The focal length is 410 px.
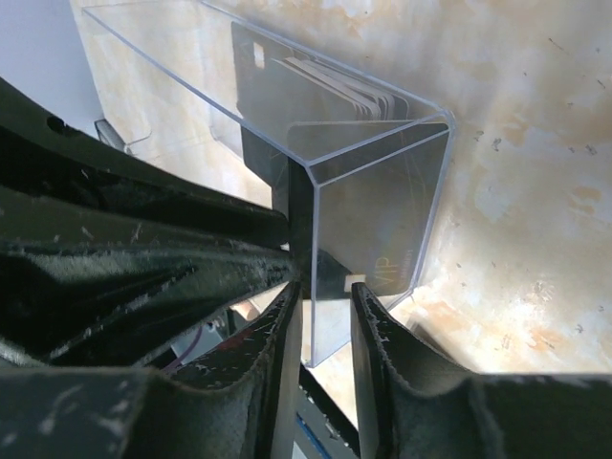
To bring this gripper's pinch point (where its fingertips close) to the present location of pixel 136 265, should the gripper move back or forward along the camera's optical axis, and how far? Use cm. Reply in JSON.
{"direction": "back", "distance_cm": 3.1}

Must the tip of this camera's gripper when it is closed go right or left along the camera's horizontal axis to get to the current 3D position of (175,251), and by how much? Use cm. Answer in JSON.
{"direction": "left", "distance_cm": 4.4}

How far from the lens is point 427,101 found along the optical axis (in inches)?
5.66

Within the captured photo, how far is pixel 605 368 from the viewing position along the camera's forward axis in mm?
127

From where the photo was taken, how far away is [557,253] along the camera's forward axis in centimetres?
12.5

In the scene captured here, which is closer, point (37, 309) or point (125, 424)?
point (125, 424)

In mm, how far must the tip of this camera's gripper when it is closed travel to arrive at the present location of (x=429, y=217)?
51

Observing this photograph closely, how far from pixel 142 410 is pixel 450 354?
175 millimetres

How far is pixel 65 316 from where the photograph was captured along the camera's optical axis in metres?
0.13

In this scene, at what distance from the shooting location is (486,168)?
0.443ft

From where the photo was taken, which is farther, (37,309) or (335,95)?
(335,95)

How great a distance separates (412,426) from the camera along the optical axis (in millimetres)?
60

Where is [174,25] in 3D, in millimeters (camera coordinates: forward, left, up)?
(291, 90, 140)

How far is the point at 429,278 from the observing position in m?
0.18

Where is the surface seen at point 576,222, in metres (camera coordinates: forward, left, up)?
(0.117, -0.081, 0.002)

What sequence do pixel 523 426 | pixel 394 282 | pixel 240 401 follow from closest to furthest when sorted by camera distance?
1. pixel 523 426
2. pixel 240 401
3. pixel 394 282

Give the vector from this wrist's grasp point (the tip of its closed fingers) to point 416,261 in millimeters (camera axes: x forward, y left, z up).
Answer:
(27, -40, 8)

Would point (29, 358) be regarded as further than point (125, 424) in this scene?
Yes

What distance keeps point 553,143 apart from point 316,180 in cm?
6.9

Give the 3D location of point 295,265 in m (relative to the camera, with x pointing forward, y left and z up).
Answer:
(0.142, 0.003, -0.012)

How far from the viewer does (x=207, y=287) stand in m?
0.13

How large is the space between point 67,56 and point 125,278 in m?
0.59

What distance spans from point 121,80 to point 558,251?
1.515ft

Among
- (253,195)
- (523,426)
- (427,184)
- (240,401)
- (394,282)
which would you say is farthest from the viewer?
(253,195)

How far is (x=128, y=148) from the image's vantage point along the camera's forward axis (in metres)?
0.56

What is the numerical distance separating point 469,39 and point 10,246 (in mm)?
134

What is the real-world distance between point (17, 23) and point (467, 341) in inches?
24.76
